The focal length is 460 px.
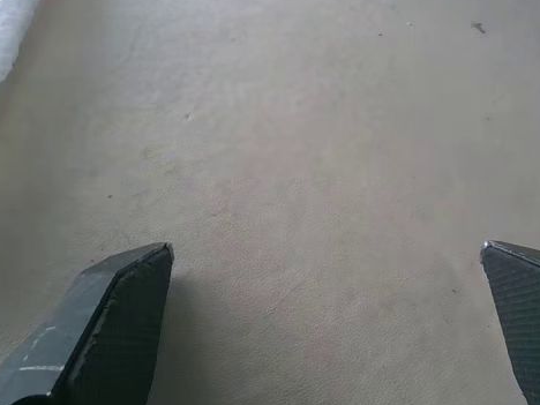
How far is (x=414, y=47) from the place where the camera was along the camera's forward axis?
0.19 metres

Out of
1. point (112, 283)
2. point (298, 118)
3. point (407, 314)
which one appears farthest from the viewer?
point (298, 118)

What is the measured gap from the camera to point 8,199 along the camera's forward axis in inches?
4.38

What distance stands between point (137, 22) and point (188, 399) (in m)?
0.14

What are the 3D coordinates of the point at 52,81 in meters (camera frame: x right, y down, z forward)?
(-0.065, -0.036, 0.141)

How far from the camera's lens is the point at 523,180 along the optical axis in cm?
14.1

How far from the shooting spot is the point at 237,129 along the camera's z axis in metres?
0.14

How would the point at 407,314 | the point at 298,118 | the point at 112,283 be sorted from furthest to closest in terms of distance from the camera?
1. the point at 298,118
2. the point at 407,314
3. the point at 112,283

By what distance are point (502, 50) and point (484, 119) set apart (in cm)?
5.9

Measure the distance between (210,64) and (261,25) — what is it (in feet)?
0.11

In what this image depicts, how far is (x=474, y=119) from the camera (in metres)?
0.16

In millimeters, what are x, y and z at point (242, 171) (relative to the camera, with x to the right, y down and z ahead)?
(-8, -9, 129)

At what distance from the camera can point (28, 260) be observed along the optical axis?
10.3 cm

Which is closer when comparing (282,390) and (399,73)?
(282,390)

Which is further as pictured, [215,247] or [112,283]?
[215,247]

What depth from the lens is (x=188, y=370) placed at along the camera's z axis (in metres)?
0.09

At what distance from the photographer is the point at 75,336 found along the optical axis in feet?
0.20

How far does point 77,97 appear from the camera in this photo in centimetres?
13.9

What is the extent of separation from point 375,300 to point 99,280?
0.06 meters

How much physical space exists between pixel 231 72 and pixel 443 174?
0.255 ft

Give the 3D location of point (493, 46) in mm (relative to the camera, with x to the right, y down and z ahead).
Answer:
(97, -68, 198)

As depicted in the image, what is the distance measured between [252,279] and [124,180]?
0.145 ft

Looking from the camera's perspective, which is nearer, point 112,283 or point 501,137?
point 112,283
